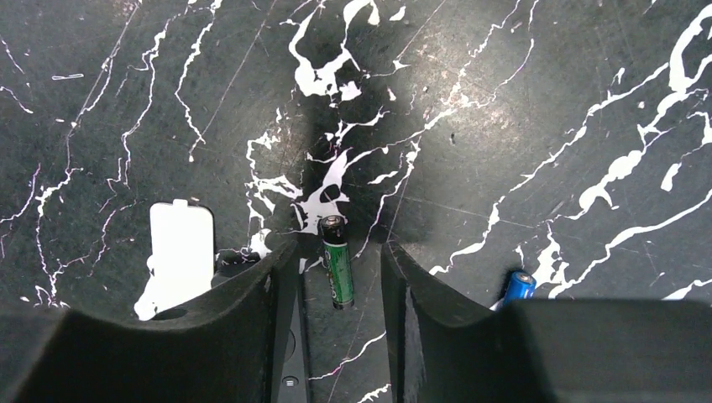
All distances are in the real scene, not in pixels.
The spot at (333, 53) and the spot at (39, 256) sit about 0.17 m from each other.
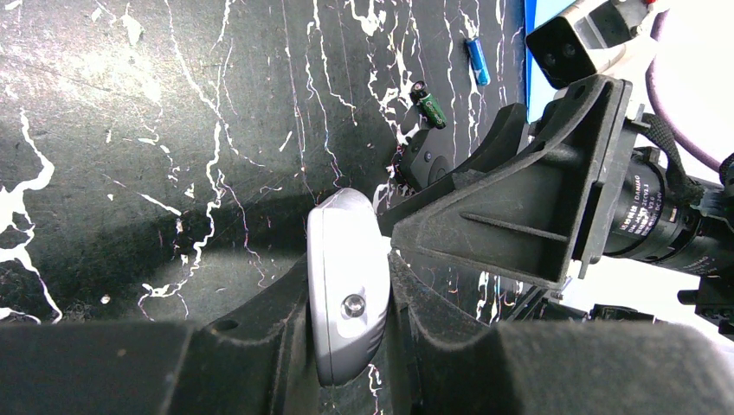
The spot at (385, 101) and the spot at (137, 194) sit about 0.16 m from each other.
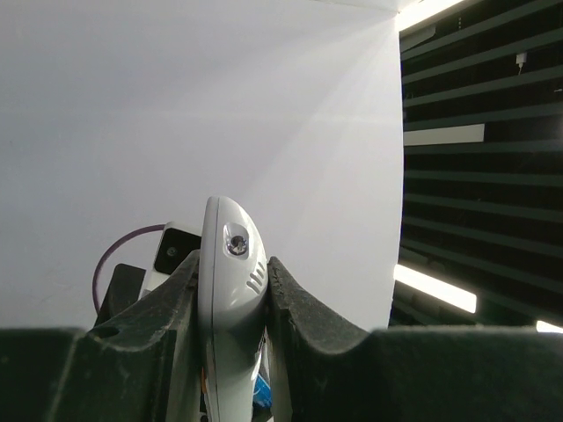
The spot at (276, 301) and the spot at (3, 125) sit about 0.74 m from each other.
